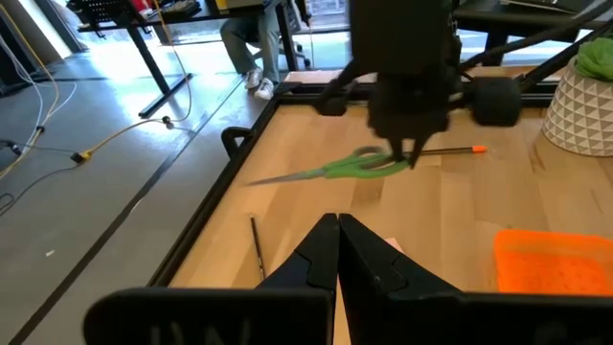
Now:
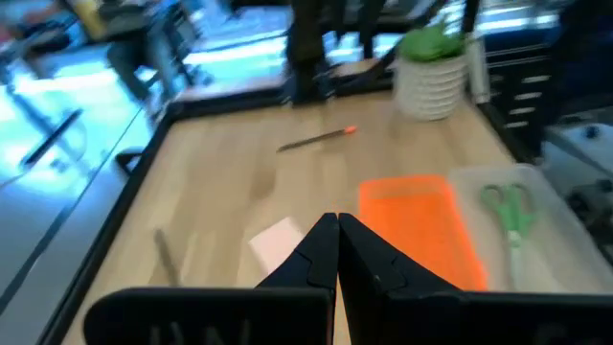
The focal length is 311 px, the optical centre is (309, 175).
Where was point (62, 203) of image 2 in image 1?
[167, 154]
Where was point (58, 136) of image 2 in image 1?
[171, 95]
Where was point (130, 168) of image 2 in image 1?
[237, 143]
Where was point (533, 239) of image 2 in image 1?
out of view
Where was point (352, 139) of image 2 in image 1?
[481, 161]
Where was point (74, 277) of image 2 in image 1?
[172, 246]
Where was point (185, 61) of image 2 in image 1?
[291, 40]
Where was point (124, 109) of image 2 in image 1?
[227, 79]
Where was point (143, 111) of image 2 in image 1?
[243, 83]
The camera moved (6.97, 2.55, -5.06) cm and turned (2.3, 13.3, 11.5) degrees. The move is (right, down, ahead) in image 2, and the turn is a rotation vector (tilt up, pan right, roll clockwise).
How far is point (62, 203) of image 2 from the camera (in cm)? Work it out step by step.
In image 1: (167, 154)
Lens distortion: small
Without the rotation = (167, 154) rotated by (-2.3, -13.3, -11.5) degrees = (68, 205)
Shift in x = 68 − 62 = 6 px, too small to triangulate
Estimated depth ≈ 202.5 cm
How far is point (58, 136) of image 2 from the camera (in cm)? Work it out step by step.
In image 1: (171, 95)
Lens distortion: small
Without the rotation = (171, 95) rotated by (-2.3, -13.3, -11.5) degrees = (60, 138)
Shift in x = 60 − 58 = 2 px, too small to triangulate
Estimated depth ≈ 267.6 cm
